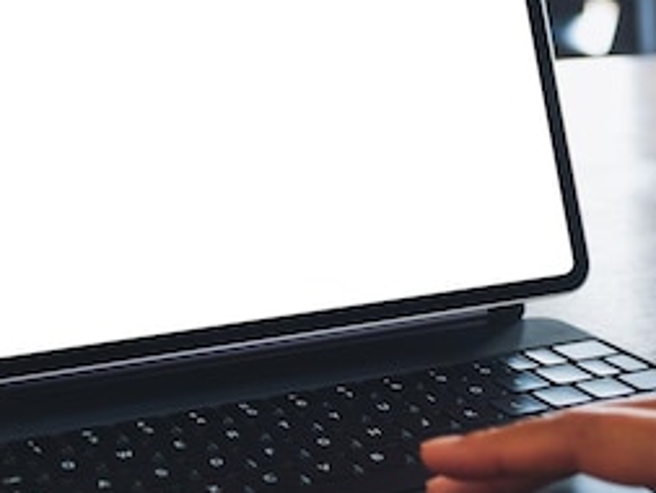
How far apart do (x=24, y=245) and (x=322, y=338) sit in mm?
130

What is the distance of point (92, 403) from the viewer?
57cm

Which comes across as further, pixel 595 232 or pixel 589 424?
pixel 595 232

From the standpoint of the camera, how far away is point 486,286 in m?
0.65

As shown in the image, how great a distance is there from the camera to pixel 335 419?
553mm

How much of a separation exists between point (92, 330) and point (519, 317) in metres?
0.20

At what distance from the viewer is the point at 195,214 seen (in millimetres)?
594

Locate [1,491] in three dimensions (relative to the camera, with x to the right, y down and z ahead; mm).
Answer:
(-103, 78, 491)

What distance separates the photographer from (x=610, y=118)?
3.85ft

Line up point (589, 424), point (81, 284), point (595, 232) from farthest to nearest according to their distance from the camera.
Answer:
point (595, 232) → point (81, 284) → point (589, 424)

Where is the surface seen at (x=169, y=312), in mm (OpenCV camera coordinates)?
(-59, 25, 579)

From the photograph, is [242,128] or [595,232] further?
[595,232]

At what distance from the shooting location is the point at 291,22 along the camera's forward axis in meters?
0.63

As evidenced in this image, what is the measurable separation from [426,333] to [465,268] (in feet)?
0.10

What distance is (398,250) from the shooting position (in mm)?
630

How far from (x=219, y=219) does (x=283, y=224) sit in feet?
0.09

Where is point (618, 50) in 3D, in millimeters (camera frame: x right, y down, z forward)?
(443, -299, 2321)

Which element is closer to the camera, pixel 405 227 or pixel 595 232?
pixel 405 227

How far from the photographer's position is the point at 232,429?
539 mm

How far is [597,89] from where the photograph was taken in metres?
1.29

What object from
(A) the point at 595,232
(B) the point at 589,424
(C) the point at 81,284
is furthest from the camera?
(A) the point at 595,232

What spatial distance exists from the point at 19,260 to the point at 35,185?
1.1 inches

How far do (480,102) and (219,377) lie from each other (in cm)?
17
